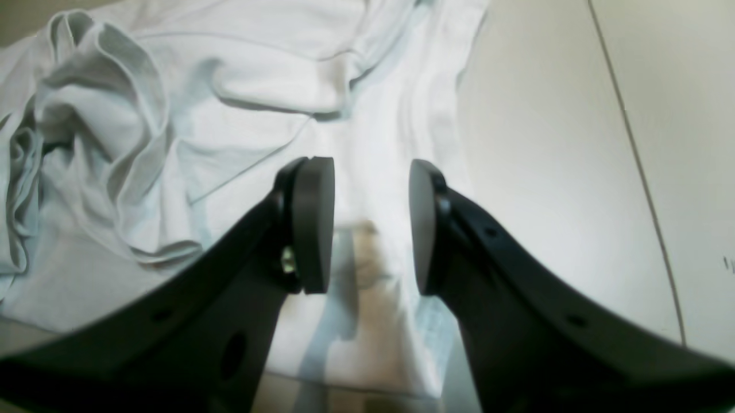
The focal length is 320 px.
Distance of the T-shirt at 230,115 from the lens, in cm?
Roughly 21.3 centimeters from the viewpoint.
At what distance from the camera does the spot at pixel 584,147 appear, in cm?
About 18.1 centimeters from the camera.
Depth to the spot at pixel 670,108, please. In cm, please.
Somewhere near 18.2 centimeters.
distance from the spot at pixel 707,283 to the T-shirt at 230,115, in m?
Around 0.286 meters, point to point.
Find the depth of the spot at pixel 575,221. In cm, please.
Depth: 17.0 centimeters.
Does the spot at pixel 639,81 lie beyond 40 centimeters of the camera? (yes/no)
no
